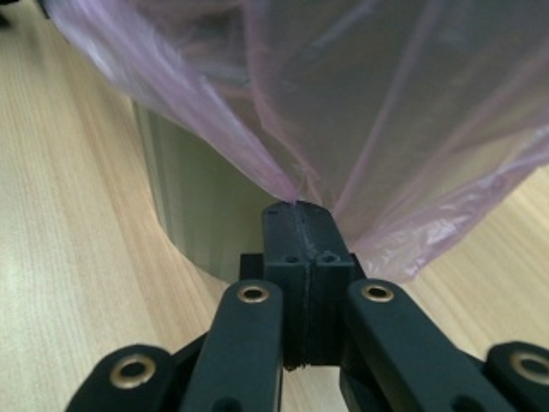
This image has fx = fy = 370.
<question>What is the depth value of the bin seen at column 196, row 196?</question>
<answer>0.167 metres.</answer>
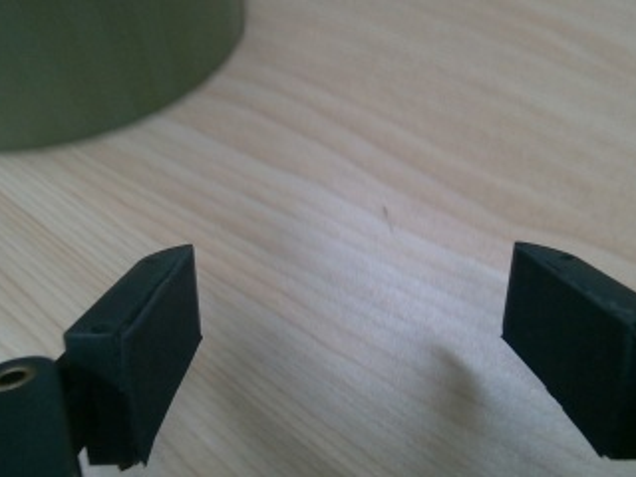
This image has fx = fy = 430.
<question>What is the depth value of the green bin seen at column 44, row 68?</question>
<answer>0.121 metres.</answer>
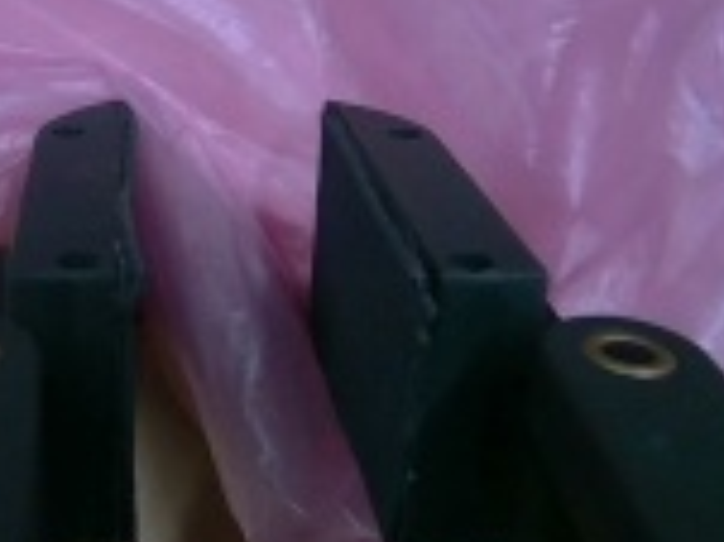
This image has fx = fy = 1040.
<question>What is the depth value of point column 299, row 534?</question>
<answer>0.090 metres.</answer>
